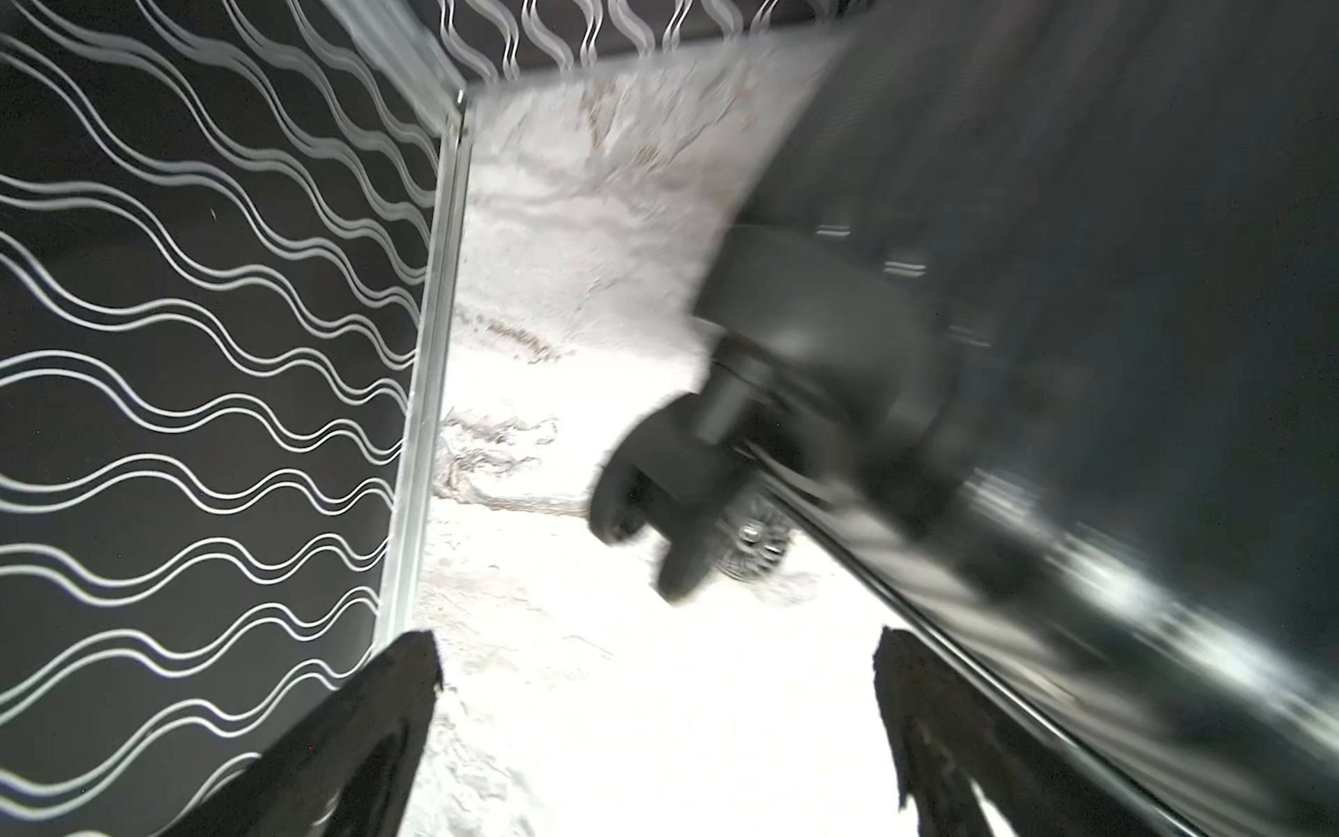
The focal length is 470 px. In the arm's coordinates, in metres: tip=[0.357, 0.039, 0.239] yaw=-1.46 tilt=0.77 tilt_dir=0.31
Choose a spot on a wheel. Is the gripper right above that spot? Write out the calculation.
Wheel: pixel (682, 478)
Going straight down, the gripper lands at: (727, 581)
Offset right in the picture: about 0.000 m
Offset up in the picture: about 0.039 m
Picture right, in the arm's axes = (cos(yaw), sin(yaw)) = (cos(-1.46), sin(-1.46)) = (0.111, -0.994)
Picture up, in the arm's axes = (-sin(yaw), cos(yaw)) = (0.994, 0.111)
Move = offset right * picture right + offset up * picture up = 0.000 * (0.111, -0.994) + 0.039 * (0.994, 0.111) = (0.039, 0.004) m
Target = tip + move = (0.357, 0.039) + (0.039, 0.004) = (0.396, 0.043) m
Distance to move = sqrt(0.039^2 + 0.004^2) = 0.039 m
Lined up (within 0.02 m)? 0.039 >= 0.02, so no
